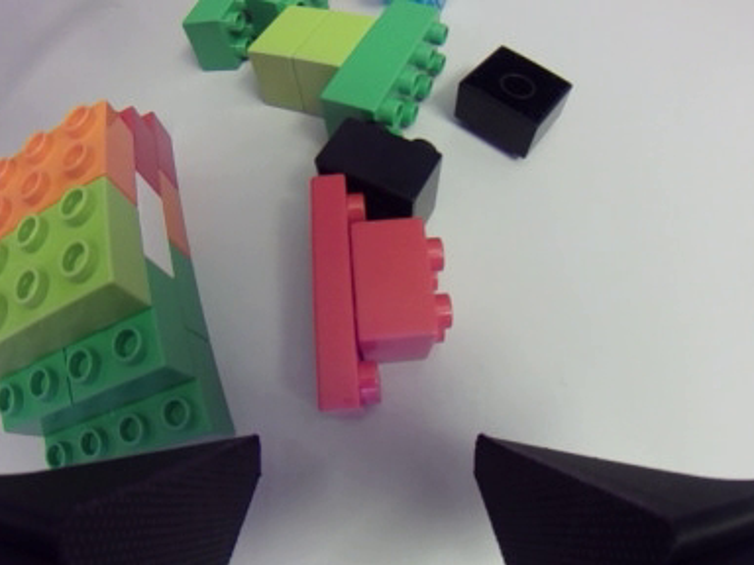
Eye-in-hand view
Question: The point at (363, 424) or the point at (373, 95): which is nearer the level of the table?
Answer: point at (363, 424)

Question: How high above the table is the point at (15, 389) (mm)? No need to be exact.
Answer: 41

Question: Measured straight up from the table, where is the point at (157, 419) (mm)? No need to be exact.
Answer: 21

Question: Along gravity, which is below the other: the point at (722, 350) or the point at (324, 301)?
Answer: point at (722, 350)

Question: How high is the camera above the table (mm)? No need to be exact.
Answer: 132

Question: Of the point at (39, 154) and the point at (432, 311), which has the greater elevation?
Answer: point at (39, 154)

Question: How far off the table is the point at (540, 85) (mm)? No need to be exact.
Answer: 21

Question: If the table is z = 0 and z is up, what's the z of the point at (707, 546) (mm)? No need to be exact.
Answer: 83

